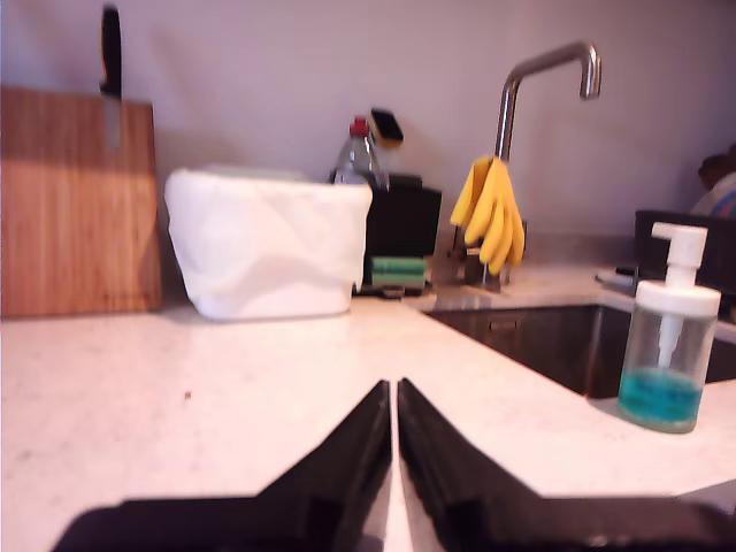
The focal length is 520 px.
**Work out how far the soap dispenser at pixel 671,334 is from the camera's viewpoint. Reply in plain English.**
Roughly 410 mm.

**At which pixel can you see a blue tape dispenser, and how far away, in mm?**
I don't see the blue tape dispenser anywhere in the frame.

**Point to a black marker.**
I can't see the black marker here.

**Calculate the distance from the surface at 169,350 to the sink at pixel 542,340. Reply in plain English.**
Roughly 660 mm.

